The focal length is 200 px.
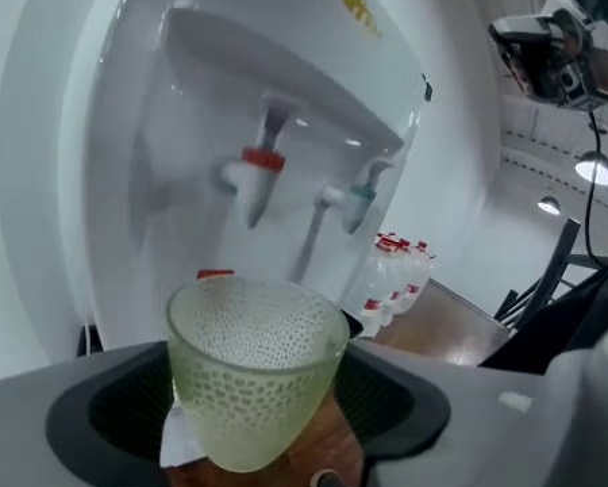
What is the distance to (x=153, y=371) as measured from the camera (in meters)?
0.059

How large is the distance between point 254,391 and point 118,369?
4.7 cm

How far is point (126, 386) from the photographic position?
0.042 meters

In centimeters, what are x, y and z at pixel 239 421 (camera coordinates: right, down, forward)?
(-2.2, 7.0, 6.2)

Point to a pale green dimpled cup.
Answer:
[253, 374]

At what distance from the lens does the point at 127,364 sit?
4.9 cm

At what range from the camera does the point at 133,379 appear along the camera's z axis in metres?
0.046

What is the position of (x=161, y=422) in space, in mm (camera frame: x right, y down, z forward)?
(-59, 81, 59)

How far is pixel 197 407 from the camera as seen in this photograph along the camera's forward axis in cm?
6.2

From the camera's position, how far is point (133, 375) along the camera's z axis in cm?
4.7

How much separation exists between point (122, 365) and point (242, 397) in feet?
0.144

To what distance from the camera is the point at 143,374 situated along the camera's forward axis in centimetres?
5.3

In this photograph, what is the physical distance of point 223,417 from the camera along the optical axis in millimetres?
61
